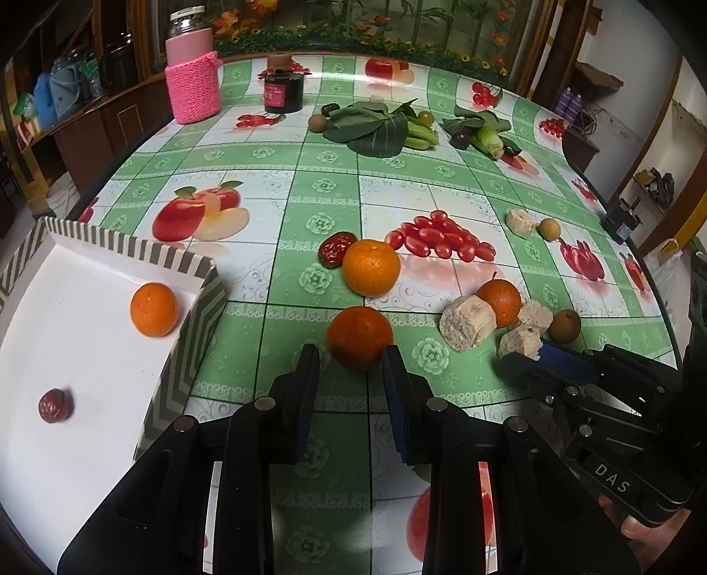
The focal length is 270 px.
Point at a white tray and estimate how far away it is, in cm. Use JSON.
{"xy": [186, 261], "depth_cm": 12.9}
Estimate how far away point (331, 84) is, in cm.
38.7
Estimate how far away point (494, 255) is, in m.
0.204
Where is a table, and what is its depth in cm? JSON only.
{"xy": [327, 186], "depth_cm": 22.6}
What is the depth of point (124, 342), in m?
0.122
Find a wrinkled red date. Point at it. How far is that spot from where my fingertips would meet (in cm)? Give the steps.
Where the fingertips would meet: at (350, 359), depth ≈ 13.1 cm
Wrinkled red date: at (336, 249), depth ≈ 16.8 cm
Ahead = object depth − fingertip depth = 16.8 − 13.1 = 3.7 cm
Right of the fingertips ≈ -0.8 cm
Down from the fingertips ≈ -5.9 cm
Distance = √(ahead² + right² + down²) = √(3.7² + (-0.8)² + (-5.9)²) = 7.0 cm
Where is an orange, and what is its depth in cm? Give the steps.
Location: (359, 337)
Opposite edges: (338, 362), (378, 312)
Size in the image = √((378 − 338)² + (362 − 312)²) = 64 px
True size ≈ 3.2 cm
Distance from the camera = focal length × true size / size in the image = 270 × 3.2 / 64 = 13.5 cm
